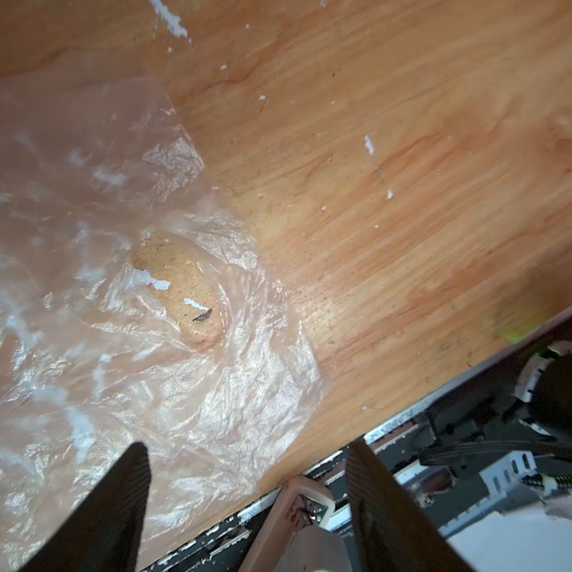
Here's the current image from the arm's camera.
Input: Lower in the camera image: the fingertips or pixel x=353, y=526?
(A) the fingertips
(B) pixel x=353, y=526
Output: B
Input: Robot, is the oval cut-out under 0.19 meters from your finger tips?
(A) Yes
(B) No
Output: A
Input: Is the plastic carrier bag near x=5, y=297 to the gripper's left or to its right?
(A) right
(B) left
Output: B
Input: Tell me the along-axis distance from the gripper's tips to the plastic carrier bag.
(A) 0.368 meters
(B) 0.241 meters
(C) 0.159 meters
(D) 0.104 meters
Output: D
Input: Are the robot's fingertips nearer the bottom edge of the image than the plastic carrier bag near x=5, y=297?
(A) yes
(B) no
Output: A
